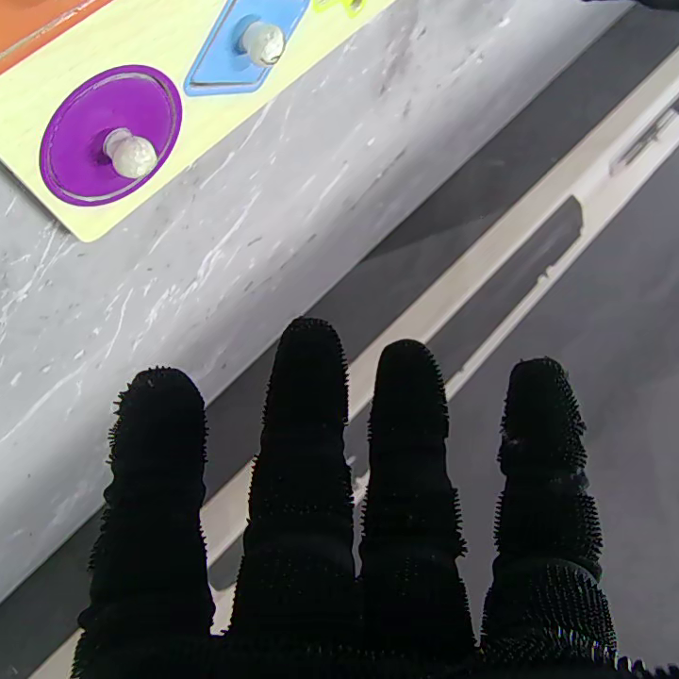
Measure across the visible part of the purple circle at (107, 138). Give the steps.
Actual size ≈ 4.9 cm
Endpoints: (53, 193), (168, 78)
Apparent size = √((168 − 53)² + (193 − 78)²) = 163 px
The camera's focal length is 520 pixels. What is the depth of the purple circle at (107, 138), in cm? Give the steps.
Distance = focal length × actual size / apparent size = 520 × 4.9 / 163 = 15.6 cm
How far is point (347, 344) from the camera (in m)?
0.530
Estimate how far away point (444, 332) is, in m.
0.563
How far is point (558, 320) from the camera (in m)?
0.603
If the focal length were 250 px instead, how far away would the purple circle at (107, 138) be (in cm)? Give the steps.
Distance = focal length × actual size / apparent size = 250 × 4.9 / 163 = 7.5 cm
